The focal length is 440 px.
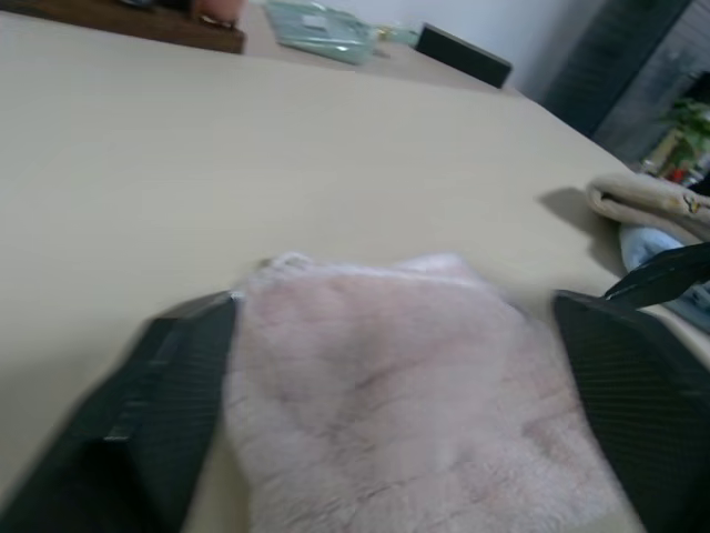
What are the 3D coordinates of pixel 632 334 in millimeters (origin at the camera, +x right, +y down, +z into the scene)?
(47, 11, 74)

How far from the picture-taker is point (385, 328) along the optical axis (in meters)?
0.19

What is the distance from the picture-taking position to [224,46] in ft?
1.38

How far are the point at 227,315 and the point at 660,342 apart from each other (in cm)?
8.0

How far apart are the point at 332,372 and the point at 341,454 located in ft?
0.11

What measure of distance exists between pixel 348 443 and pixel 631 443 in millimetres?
91

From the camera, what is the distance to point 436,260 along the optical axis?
0.26m

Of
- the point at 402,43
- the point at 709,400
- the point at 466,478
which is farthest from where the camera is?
the point at 402,43

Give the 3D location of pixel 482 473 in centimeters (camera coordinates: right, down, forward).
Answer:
(4.6, 7.5, 15.9)

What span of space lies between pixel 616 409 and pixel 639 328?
0.02 meters

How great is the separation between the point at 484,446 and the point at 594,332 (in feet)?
0.33

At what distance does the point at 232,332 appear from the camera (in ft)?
0.32

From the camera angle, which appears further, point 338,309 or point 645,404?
point 338,309

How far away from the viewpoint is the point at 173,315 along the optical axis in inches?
3.08

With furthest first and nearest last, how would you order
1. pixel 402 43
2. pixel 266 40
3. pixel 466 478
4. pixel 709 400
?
pixel 402 43 > pixel 266 40 > pixel 466 478 > pixel 709 400

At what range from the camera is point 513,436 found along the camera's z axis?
18.1 cm

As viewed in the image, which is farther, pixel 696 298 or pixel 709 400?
pixel 696 298

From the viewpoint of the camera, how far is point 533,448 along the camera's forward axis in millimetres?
181

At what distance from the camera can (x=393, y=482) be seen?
0.14 m

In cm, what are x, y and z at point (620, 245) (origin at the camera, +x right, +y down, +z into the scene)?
(25.5, -2.2, 41.7)

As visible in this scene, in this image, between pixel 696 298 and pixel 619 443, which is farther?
pixel 696 298

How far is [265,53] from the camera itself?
0.47 meters

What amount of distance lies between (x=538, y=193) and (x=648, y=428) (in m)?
0.41
